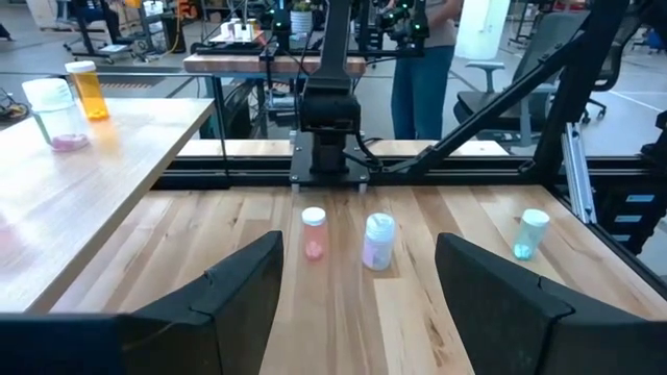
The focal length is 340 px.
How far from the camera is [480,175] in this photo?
55.5 centimetres

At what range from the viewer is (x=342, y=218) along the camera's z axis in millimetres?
477

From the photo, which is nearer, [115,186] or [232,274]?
[232,274]

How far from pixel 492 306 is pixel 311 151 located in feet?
1.766

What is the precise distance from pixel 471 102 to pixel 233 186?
6.454 feet

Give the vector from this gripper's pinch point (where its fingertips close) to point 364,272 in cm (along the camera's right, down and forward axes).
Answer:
(2.3, 7.6, 28.1)

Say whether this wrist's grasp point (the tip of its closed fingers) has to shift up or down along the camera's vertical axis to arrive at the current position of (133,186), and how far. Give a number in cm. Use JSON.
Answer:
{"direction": "up", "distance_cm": 2.2}

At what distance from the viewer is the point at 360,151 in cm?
57.3

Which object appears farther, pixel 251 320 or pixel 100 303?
pixel 100 303

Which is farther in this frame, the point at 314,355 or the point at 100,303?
the point at 100,303

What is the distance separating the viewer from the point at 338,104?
49.4 cm

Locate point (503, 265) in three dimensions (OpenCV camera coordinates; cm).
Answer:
(4.1, 1.8, 8.1)

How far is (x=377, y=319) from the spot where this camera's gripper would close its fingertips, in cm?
25.4

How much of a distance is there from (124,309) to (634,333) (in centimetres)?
40.2

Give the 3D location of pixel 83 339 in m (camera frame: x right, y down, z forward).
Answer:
(-0.025, 0.015, 0.034)

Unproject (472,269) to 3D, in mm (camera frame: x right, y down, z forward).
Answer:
(34, 20, 84)

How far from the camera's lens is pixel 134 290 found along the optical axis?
0.360 m

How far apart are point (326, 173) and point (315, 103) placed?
111 mm

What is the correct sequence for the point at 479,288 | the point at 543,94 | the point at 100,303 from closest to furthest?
the point at 479,288 < the point at 100,303 < the point at 543,94

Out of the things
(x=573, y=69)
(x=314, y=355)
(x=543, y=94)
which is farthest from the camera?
(x=543, y=94)

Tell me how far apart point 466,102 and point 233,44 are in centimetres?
143.0

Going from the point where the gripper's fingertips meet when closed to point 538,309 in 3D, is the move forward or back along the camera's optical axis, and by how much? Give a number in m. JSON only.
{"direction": "back", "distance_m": 0.047}

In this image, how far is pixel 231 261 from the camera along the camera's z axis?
0.080 meters

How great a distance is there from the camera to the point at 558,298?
0.065 meters

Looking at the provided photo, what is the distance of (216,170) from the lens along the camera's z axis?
1.816 feet

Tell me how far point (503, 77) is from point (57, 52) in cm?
527.9

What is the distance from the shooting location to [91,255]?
8.37 inches
